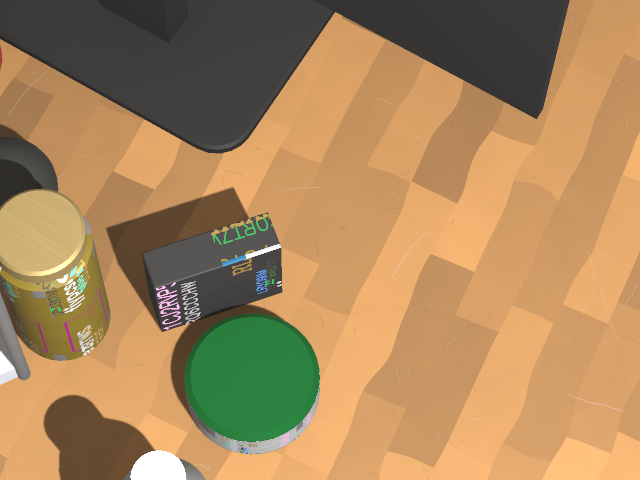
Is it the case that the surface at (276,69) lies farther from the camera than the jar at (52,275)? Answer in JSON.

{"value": true}

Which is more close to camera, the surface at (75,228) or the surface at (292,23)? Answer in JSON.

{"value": "surface at (75,228)"}

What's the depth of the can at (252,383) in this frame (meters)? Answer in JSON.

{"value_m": 1.26}

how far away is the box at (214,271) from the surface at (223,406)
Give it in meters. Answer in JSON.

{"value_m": 0.08}

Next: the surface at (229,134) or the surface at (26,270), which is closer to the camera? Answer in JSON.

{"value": "surface at (26,270)"}

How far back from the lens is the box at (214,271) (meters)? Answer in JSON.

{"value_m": 1.25}

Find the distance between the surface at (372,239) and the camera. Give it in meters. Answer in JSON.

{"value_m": 1.33}

